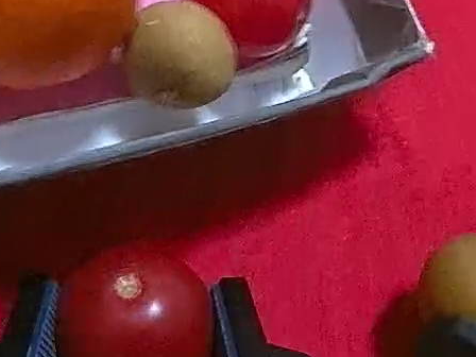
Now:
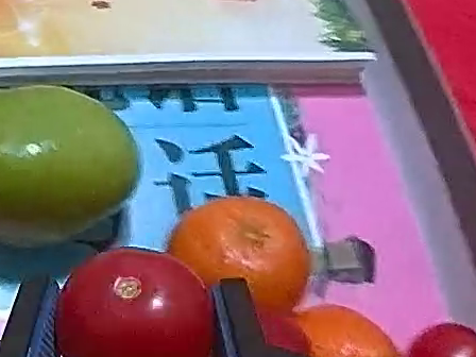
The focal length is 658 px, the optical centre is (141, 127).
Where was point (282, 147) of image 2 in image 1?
out of view
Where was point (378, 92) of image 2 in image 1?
out of view
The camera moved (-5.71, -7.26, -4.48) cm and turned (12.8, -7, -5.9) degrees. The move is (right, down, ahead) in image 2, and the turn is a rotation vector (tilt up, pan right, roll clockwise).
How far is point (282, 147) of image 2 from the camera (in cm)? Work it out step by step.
In image 1: out of view, so can't triangulate
Estimated depth ≈ 23.6 cm
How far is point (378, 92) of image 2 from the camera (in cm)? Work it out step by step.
In image 1: out of view, so can't triangulate
Estimated depth ≈ 26.2 cm
